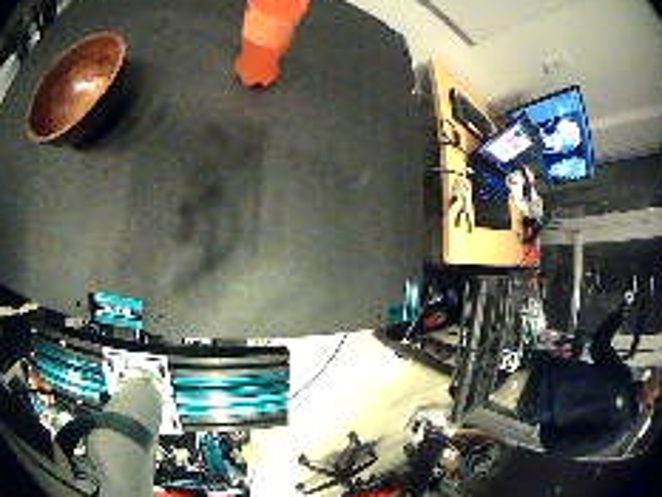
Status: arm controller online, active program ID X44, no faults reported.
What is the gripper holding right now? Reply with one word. Nothing
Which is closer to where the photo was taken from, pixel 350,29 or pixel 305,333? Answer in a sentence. That's pixel 305,333.
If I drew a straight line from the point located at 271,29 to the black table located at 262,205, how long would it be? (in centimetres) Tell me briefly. Looks like 24.5 centimetres.
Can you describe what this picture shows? A fisheye view of a cluttered workspace shows a dark tabletop with a brown bowl and an orange object on it, with a wooden desk, screens and a chair in the background.
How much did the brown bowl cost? I can't tell the bowl's price from a photo.
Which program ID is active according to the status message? Program ID X44
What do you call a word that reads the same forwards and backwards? A word that reads the same in both directions is called a palindrome.
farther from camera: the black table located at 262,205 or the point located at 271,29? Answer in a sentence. That's the black table.
